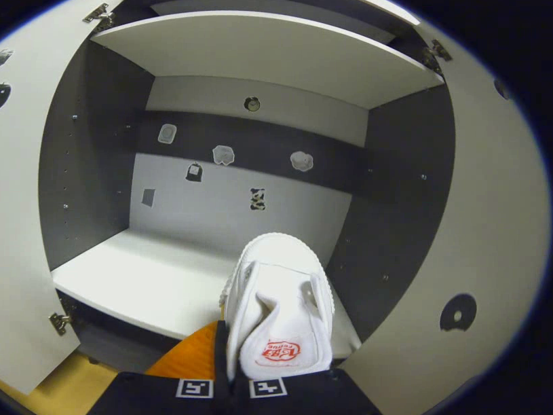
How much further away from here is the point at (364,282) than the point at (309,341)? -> It's 210 mm deeper.
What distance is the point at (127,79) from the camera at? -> Roughly 275 mm.
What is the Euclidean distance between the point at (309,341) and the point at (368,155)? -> Around 405 mm.
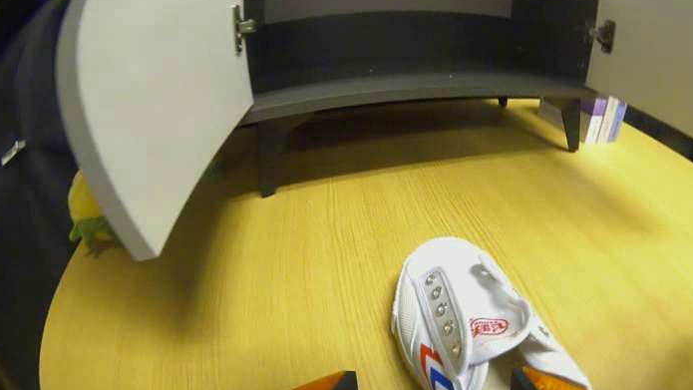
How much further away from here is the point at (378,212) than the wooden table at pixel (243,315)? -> It's 93 mm deeper.
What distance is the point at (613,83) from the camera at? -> Roughly 292 mm.
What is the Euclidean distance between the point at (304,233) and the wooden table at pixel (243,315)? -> Around 116 mm.
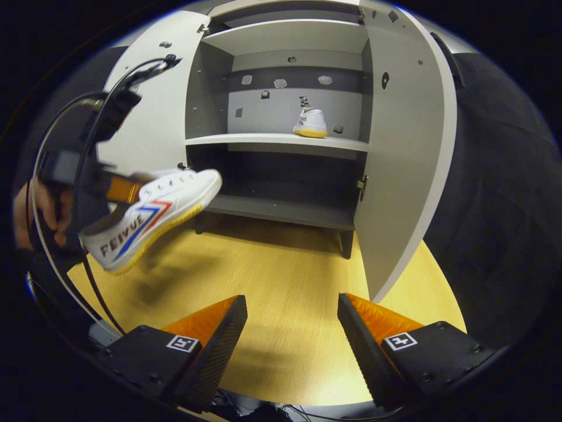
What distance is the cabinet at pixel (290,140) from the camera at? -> Roughly 369 mm.
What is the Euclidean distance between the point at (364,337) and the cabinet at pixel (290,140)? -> Around 387 mm.
